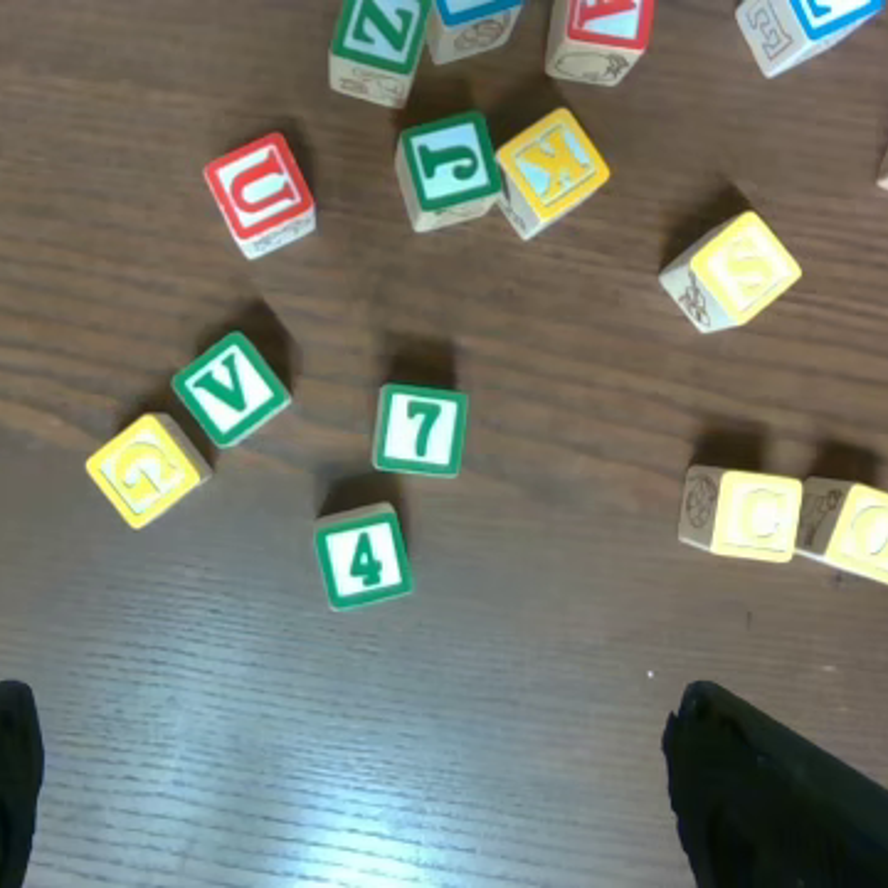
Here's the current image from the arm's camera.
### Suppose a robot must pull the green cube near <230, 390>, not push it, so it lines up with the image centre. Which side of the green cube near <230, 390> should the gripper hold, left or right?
Right

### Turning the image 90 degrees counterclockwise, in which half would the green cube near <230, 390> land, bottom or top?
Bottom

